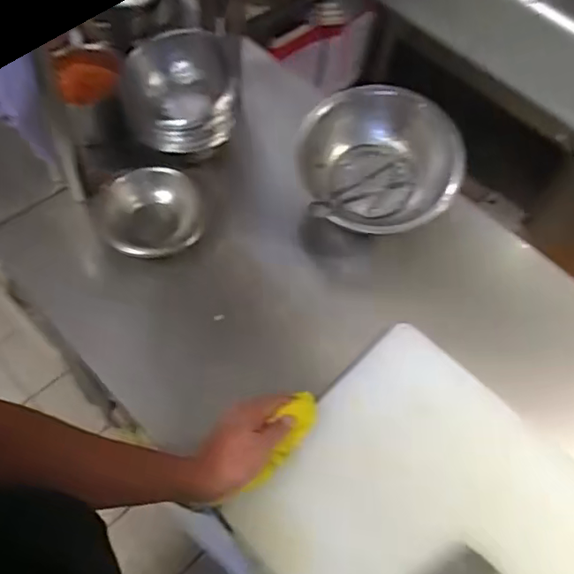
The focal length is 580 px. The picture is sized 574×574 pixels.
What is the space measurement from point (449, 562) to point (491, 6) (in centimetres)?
60.5

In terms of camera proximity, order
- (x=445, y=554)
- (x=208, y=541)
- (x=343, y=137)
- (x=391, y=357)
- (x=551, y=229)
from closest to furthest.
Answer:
(x=445, y=554) → (x=391, y=357) → (x=343, y=137) → (x=208, y=541) → (x=551, y=229)

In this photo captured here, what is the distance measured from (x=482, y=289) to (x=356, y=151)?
11.21 inches

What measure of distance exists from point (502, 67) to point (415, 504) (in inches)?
23.64

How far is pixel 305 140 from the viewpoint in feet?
2.669

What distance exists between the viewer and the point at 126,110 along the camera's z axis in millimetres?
793

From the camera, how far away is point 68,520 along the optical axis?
35.4 centimetres

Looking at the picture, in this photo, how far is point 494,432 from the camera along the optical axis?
70.4cm

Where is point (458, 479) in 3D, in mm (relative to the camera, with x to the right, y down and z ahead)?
(207, 231, 700)

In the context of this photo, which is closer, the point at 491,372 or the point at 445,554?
the point at 445,554

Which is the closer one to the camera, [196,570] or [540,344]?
[540,344]

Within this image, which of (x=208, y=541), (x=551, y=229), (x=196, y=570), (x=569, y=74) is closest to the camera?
(x=569, y=74)

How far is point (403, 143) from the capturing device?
85.7cm

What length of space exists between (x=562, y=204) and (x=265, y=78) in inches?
34.39

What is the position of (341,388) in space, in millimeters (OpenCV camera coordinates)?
(70, 129, 746)

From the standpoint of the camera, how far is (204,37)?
2.551 ft

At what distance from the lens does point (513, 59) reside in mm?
210

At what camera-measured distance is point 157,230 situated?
2.580ft

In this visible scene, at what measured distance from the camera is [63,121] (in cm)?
68.9

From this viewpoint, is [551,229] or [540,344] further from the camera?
[551,229]

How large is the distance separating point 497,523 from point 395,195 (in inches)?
17.44

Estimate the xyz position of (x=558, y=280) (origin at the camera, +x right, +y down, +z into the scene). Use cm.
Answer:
(40.2, -1.0, 86.3)

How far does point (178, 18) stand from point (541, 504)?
0.894 meters
